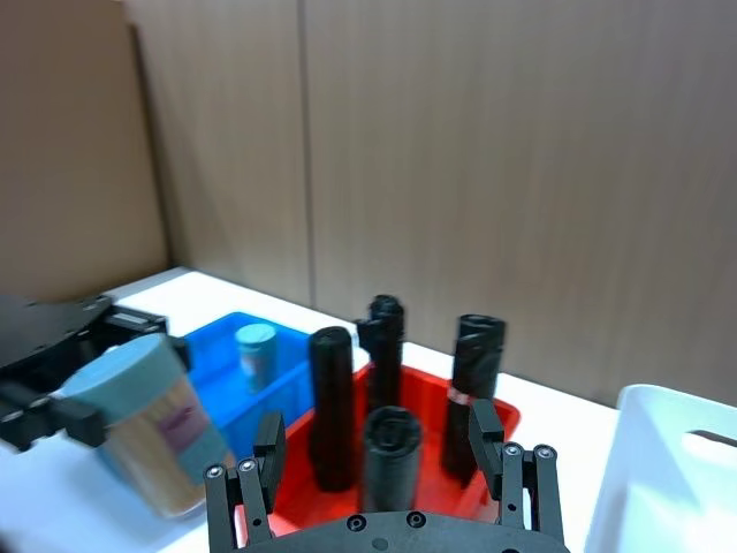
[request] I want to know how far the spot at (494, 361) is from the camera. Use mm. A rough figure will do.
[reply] Approx. 416 mm
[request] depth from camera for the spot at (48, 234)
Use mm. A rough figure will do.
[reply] Approx. 763 mm
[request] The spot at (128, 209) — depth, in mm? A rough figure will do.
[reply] Approx. 873 mm
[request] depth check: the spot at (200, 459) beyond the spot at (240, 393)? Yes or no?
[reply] No
